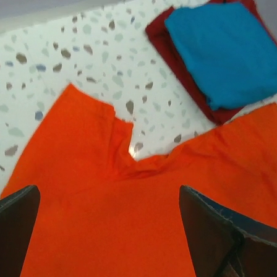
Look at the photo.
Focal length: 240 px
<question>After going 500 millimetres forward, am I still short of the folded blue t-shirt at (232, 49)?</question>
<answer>No</answer>
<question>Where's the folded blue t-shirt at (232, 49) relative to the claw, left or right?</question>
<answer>right</answer>
